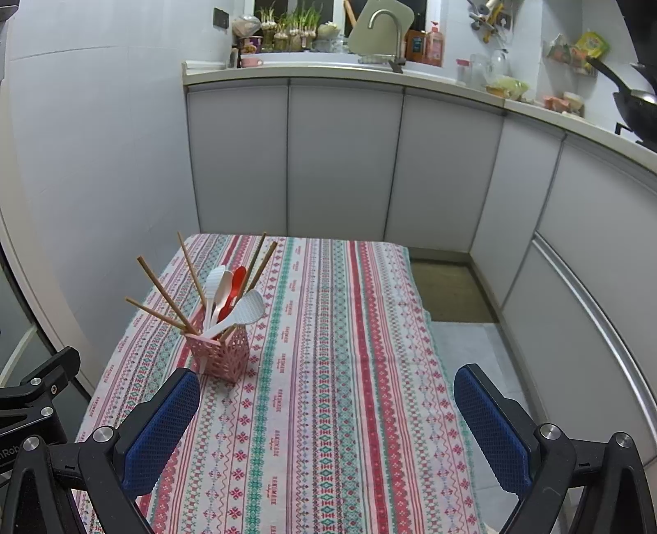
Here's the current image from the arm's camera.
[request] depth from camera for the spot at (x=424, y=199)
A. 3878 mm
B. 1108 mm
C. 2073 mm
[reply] B. 1108 mm
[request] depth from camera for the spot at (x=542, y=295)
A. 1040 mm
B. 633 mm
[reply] B. 633 mm
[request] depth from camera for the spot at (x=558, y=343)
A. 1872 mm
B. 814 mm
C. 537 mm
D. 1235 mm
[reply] C. 537 mm
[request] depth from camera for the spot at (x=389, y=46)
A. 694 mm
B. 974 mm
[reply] B. 974 mm
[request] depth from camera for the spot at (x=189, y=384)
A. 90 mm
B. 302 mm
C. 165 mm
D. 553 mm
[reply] A. 90 mm
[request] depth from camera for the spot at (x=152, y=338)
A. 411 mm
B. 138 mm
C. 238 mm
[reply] A. 411 mm
